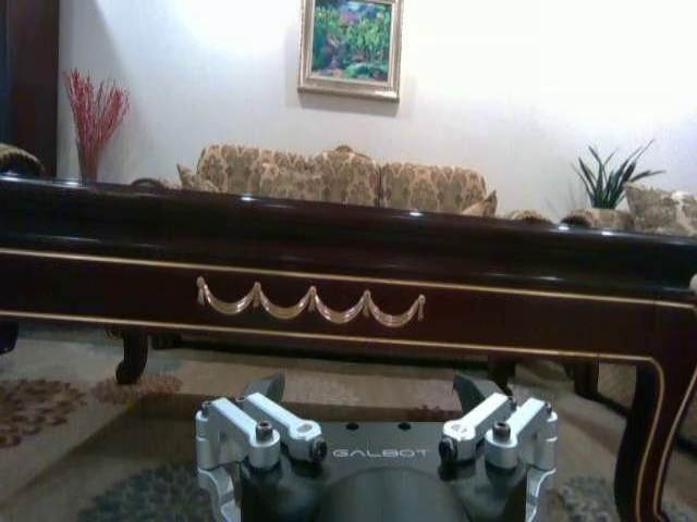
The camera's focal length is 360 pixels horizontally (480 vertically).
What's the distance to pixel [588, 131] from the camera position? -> The distance between the lens and pixel [588, 131] is 276 cm.
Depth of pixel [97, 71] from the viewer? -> In camera coordinates, pixel [97, 71] has a depth of 259 cm.
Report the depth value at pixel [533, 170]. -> Along the camera's viewing axis, pixel [533, 170] is 276 cm out.
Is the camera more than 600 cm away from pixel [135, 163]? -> No
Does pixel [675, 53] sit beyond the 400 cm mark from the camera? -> No
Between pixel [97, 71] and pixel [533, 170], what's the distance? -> Between pixel [97, 71] and pixel [533, 170], the distance is 335 cm.
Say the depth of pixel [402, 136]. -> From where the picture was taken, pixel [402, 136] is about 272 cm away.
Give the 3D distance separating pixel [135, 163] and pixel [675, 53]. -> Measured in 3D, the distance from pixel [135, 163] to pixel [675, 53] is 419 cm.
